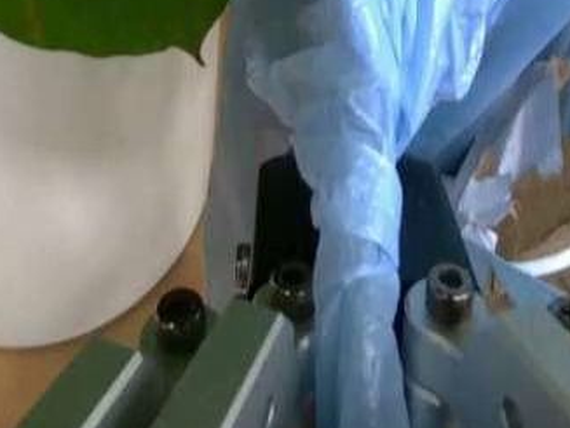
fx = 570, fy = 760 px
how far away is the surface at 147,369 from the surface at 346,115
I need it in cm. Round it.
5 cm
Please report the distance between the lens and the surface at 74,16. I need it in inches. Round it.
7 in
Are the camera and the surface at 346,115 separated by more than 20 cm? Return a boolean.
false
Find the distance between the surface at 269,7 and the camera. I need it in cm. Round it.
12 cm
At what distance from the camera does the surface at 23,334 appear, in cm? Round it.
51 cm
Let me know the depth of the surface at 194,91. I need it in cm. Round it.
44 cm
